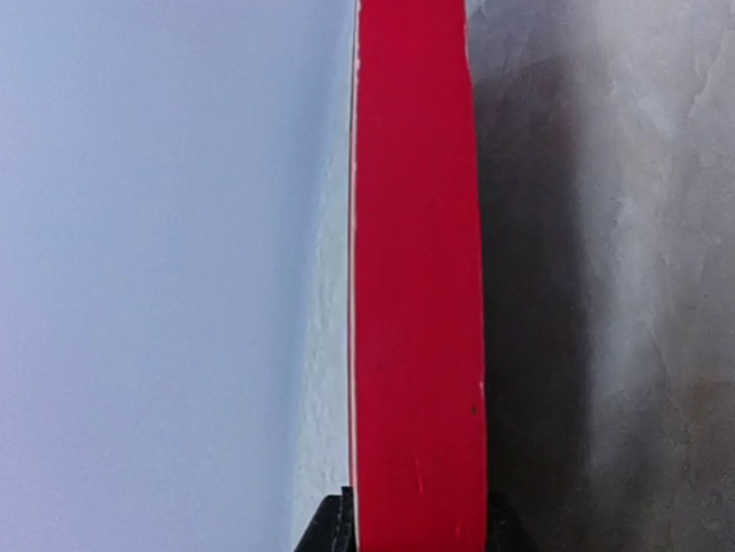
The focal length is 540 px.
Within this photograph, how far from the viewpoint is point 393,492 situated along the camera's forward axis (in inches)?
3.19

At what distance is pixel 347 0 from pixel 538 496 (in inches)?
21.37

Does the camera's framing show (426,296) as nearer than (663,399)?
Yes

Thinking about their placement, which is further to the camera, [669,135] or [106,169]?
[106,169]

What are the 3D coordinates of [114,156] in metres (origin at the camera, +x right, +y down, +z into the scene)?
(-0.263, -0.119, 0.502)

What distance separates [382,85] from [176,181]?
48.5 cm

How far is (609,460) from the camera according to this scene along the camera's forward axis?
190 millimetres

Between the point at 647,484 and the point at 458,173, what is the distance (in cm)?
15.2

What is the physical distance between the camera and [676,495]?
0.519ft

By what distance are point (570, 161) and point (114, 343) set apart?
19.54 inches

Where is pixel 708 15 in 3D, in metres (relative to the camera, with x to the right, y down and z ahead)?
(0.124, -0.095, 0.151)

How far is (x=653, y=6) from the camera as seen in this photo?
0.572ft

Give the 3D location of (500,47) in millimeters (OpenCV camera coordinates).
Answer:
(73, -127, 274)

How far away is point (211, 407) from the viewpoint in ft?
1.929

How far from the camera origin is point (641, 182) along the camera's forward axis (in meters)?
0.185

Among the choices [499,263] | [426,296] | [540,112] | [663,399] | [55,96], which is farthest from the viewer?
[55,96]

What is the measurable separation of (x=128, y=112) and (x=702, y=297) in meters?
0.527

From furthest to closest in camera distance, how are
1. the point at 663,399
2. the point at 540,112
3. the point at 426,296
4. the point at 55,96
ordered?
the point at 55,96
the point at 540,112
the point at 663,399
the point at 426,296

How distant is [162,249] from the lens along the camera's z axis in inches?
21.20

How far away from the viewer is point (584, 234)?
0.700 ft

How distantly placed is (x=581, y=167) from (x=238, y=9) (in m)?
0.450

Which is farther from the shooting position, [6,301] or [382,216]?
[6,301]

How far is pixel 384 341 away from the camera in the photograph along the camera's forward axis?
0.087m
